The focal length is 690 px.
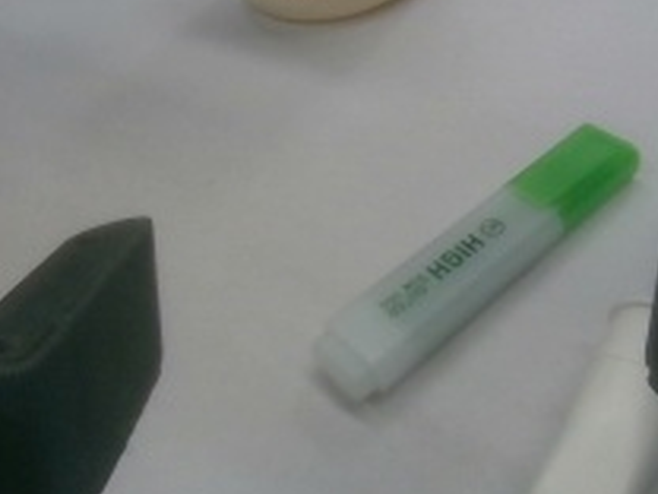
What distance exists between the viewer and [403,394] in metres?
0.187

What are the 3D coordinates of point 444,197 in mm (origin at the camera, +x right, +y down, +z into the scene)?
(39, -17, 231)

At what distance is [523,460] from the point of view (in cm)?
16.9

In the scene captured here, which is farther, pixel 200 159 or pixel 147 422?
pixel 200 159

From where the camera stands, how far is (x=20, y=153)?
293 mm

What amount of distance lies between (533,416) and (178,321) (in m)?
0.109

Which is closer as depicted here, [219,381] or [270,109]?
[219,381]

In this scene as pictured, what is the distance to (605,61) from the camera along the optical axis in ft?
0.862

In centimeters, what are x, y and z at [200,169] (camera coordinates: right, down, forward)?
(-4.9, -3.0, 26.4)

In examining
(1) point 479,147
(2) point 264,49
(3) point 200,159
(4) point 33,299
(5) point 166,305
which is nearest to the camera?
(4) point 33,299

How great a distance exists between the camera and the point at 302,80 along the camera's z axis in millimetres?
291

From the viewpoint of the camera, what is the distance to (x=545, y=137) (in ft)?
0.790

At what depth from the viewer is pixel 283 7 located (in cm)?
31.2

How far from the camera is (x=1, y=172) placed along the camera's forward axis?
0.286 metres

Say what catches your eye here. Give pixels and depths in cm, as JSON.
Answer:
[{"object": "highlighter", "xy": [482, 261], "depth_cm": 19.3}, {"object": "marker", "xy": [580, 460], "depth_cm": 14.5}]

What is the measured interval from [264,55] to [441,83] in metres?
0.086

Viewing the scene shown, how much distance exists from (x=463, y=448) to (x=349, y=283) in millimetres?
63

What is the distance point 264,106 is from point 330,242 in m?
0.084
